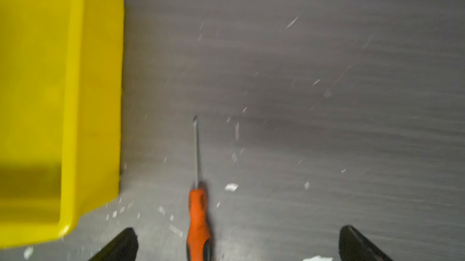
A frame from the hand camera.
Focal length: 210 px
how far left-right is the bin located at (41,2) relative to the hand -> 232 mm to the left
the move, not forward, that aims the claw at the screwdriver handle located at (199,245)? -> 49 mm to the left, 107 mm down
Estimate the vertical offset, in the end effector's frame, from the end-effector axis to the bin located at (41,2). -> 91 mm up
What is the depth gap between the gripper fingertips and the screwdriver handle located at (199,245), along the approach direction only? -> 65 mm
